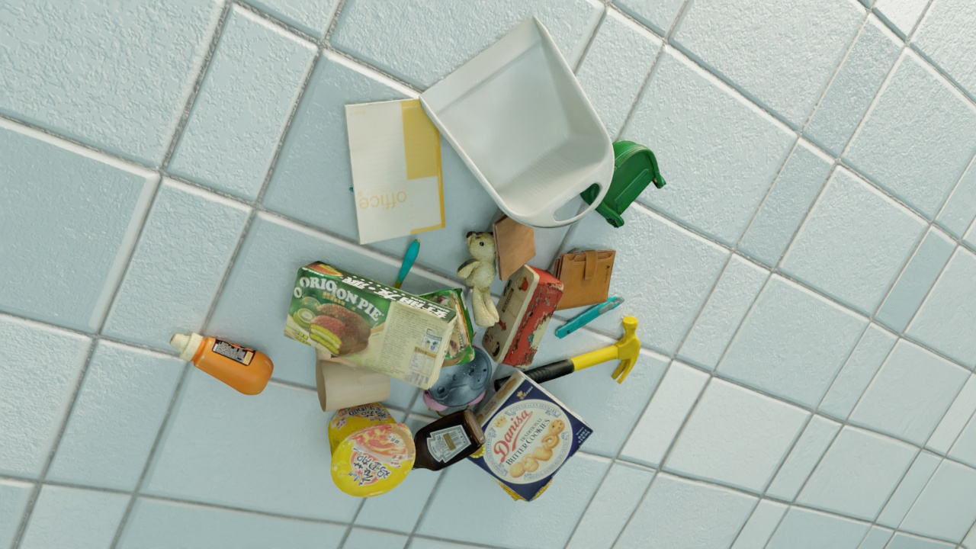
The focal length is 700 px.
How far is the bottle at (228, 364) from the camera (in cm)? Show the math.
Edges: (173, 334), (269, 381)
True span ≈ 15.7 cm
Span in pixels = √((269 - 173)² + (381 - 334)²) = 107 px
Distance = focal length × true span / span in pixels = 700 × 15.7 / 107 = 102.7 cm
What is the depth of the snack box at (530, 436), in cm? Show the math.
Edges: (555, 398), (490, 475)
True span ≈ 18.3 cm
Span in pixels = √((555 - 490)² + (475 - 398)²) = 101 px
Distance = focal length × true span / span in pixels = 700 × 18.3 / 101 = 126.8 cm
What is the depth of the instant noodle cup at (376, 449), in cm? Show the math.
Edges: (371, 403), (371, 496)
True span ≈ 15.5 cm
Span in pixels = 496 - 403 = 93 px
Distance = focal length × true span / span in pixels = 700 × 15.5 / 93 = 116.7 cm
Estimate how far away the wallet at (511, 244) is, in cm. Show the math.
Edges: (501, 215), (508, 277)
True span ≈ 10.2 cm
Span in pixels = √((508 - 501)² + (277 - 215)²) = 62 px
Distance = focal length × true span / span in pixels = 700 × 10.2 / 62 = 115.2 cm
